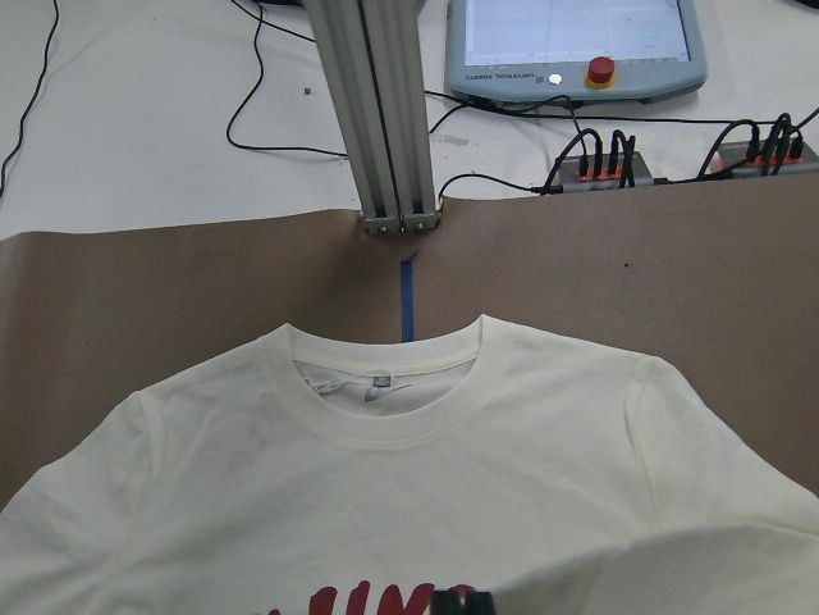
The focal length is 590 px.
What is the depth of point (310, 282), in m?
0.516
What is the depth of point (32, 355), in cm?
50.9
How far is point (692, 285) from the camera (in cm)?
48.2
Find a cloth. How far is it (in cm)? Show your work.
Position in the image: (302, 473)
Edges: (49, 465), (769, 465)
Apparent size = 769 − 49 = 720 px
Physical size ≈ 53.8 cm
Distance = focal length × physical size ÷ apparent size = 590 × 53.8 ÷ 720 = 44.1 cm
